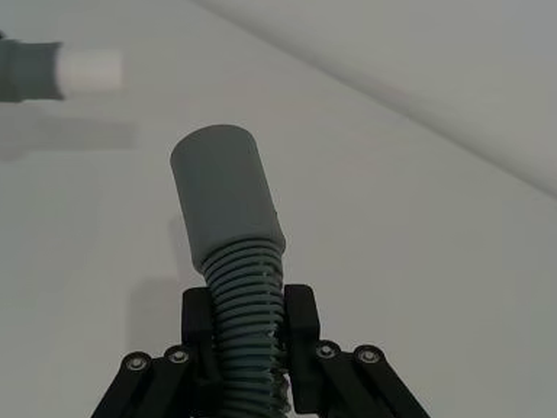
Calculate the distance from the spot at pixel 549,76 to the spot at pixel 55,325. Report lengths in cm. Just the number.
Answer:
29.1
Camera-to-spot at pixel 419,379 range? Report lengths in cm. Just the number.
Answer:
25.0
Estimate depth: the spot at pixel 447,235. Report lengths in cm. Just the number.
Answer:
30.4
how much farther is the spot at pixel 168,38 compared to the spot at pixel 302,251
Report lengths in cm. Just the number.
Answer:
9.3
the spot at pixel 549,76 further from lens than the spot at pixel 55,325
Answer:
Yes
